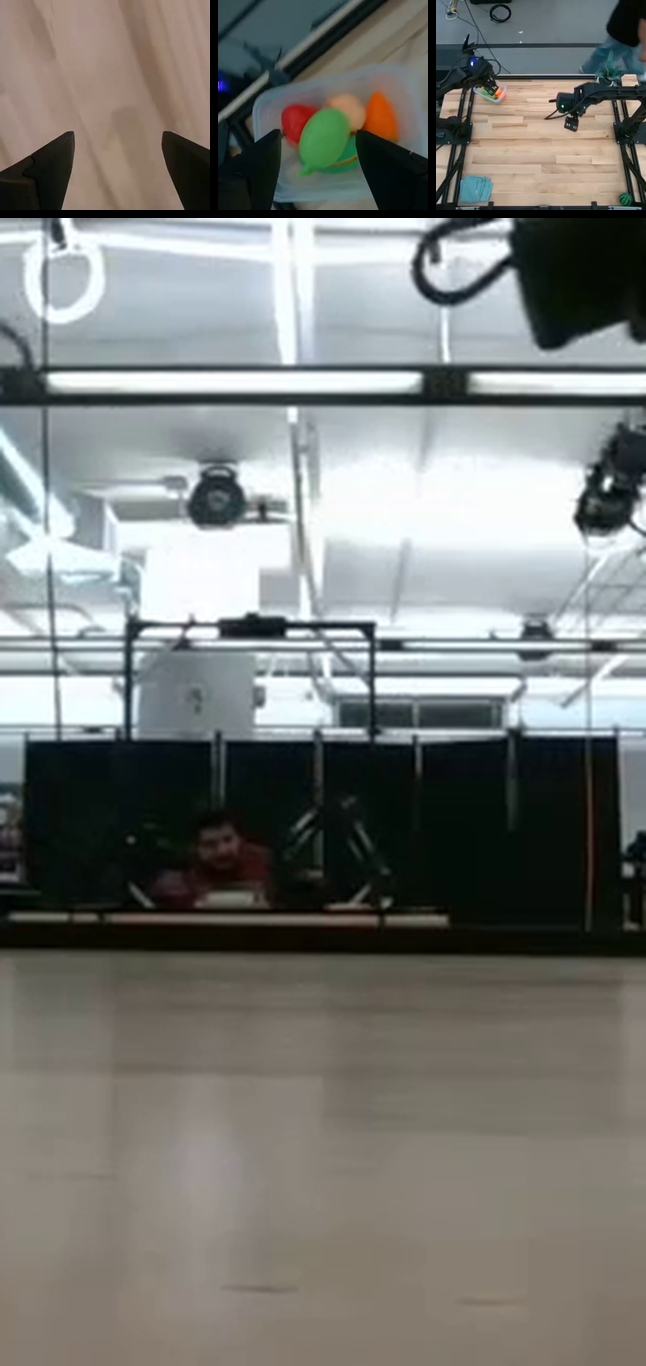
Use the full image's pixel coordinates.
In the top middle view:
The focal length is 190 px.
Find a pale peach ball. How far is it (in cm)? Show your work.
Position in the image: (349, 108)
Opposite edges: (336, 95), (363, 124)
Span in pixels = √((363 - 336)² + (124 - 95)²) = 40 px
Real span ≈ 4.9 cm
Distance from the camera = focal length · real span / span in pixels = 190 · 4.9 / 40 = 23.3 cm
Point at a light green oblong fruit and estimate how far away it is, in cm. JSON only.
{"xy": [323, 137], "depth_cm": 19.7}
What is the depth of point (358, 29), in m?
0.28
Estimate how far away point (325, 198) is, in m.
0.19
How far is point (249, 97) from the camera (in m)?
0.31
